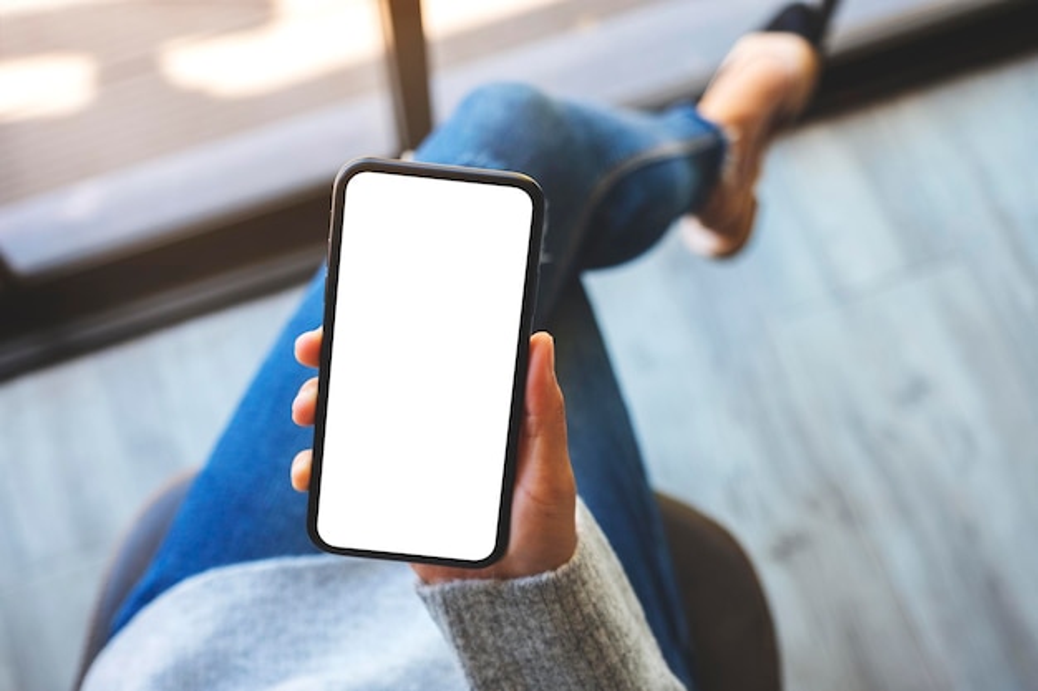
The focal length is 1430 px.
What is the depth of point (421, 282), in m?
0.523
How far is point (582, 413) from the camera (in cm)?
65.7
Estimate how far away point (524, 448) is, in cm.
52.9
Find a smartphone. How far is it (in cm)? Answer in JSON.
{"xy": [423, 362], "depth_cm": 53.0}
